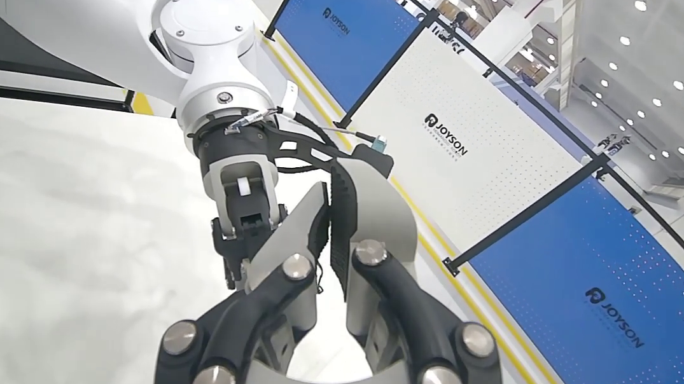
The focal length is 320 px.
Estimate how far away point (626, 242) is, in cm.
123.0
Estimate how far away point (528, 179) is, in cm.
135.3
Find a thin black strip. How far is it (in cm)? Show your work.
Position in the image: (431, 16)
Endpoints: (340, 127), (436, 9)
Size in pixels = √((436 - 340)² + (127 - 9)²) = 152 px
Physical size ≈ 77.7 cm
Distance = focal length × physical size / size in pixels = 320 × 77.7 / 152 = 163.6 cm
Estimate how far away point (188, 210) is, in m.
0.411
